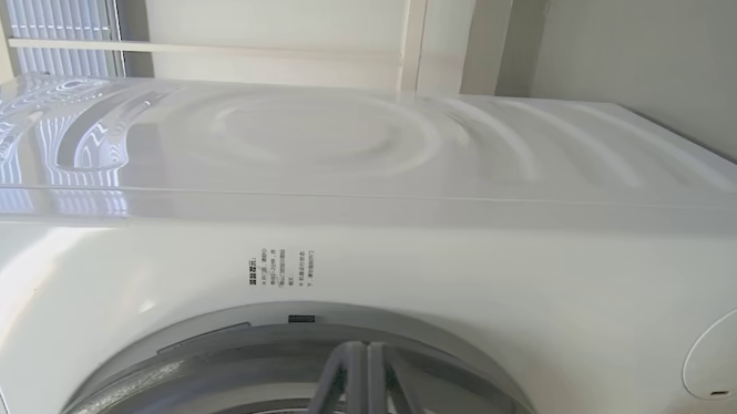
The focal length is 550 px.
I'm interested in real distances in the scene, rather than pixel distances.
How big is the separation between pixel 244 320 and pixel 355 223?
107mm

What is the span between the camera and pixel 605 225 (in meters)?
0.392

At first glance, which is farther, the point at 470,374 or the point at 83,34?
the point at 83,34

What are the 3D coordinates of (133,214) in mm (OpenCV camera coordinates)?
(-156, 4, 358)

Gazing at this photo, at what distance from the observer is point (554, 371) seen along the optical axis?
0.423m

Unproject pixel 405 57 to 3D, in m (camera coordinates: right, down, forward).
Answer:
(0.068, -0.276, 1.042)

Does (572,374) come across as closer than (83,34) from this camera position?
Yes

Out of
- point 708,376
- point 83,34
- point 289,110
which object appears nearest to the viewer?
point 708,376

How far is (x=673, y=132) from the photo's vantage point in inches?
25.00

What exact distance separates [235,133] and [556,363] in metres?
0.348

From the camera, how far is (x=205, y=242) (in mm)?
355

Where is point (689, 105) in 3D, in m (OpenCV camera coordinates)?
(0.349, -0.109, 0.611)

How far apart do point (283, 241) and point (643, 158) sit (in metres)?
0.365

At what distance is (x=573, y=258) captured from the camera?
381 mm

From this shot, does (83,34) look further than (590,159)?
Yes

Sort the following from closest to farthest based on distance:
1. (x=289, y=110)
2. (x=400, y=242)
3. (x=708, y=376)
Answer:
(x=400, y=242) → (x=708, y=376) → (x=289, y=110)

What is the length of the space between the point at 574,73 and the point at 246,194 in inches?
24.90

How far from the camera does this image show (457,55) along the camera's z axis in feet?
3.560

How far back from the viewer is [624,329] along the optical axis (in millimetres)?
412

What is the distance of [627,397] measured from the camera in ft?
1.457

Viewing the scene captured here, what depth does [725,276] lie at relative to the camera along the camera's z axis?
15.73 inches

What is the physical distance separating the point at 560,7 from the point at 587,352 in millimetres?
659

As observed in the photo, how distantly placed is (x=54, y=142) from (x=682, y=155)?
585 millimetres
